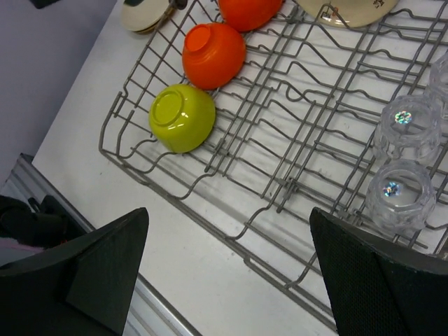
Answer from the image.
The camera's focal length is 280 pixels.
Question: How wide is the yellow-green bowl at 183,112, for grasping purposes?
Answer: ~0.103 m

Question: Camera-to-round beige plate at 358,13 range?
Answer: ~0.355 m

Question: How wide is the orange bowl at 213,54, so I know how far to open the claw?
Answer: ~0.100 m

